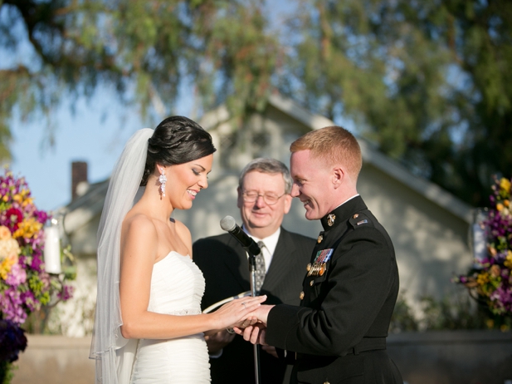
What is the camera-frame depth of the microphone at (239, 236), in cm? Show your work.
Opposite edges: (222, 218), (257, 255)
True size across the line of sight: about 31.1 cm
Apparent size = sqrt((257 - 222)^2 + (255 - 218)^2) = 51 px
Focal length: about 630 px
Distance from the camera = focal length * true size / apparent size = 630 * 31.1 / 51 = 384.2 cm
